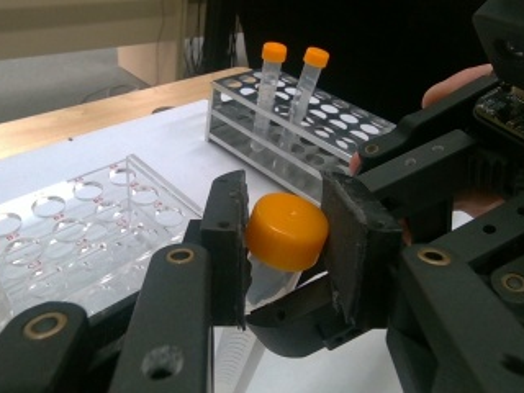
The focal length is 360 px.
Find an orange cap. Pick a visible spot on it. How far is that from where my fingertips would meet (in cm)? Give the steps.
Where the fingertips would meet: at (277, 220), depth ≈ 11.4 cm
Orange cap: at (287, 231), depth ≈ 9.4 cm
Forward = object depth − fingertip depth = 9.4 − 11.4 = -2.0 cm
Right of the fingertips ≈ 0.1 cm
Down from the fingertips ≈ 0.2 cm
Total distance = √(forward² + right² + down²) = √((-2.0)² + 0.1² + 0.2²) = 2.0 cm
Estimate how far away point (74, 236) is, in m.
0.19
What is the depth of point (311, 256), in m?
0.10
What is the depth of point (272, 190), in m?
0.36
